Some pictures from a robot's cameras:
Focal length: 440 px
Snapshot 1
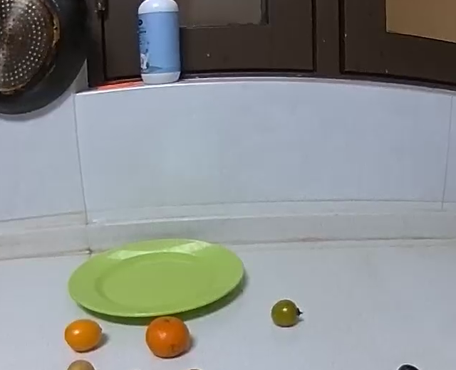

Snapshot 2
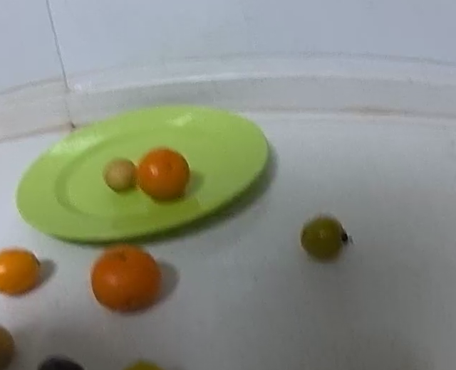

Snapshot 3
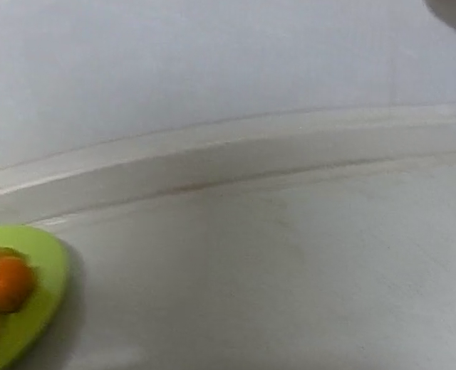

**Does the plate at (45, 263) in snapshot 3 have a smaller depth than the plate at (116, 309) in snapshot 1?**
Yep

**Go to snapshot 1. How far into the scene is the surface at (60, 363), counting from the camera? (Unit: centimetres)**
37.6

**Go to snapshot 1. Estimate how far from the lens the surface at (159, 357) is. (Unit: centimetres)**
38.4

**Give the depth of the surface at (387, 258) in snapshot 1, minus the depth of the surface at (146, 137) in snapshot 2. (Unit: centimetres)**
16.4

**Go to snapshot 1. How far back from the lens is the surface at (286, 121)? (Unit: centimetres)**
64.6

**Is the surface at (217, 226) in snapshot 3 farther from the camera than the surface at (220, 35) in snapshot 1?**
Nope

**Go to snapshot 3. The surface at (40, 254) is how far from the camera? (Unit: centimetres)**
33.4

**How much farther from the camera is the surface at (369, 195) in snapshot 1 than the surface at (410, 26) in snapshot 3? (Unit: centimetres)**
23.7

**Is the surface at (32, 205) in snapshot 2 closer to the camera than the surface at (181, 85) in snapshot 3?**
Yep

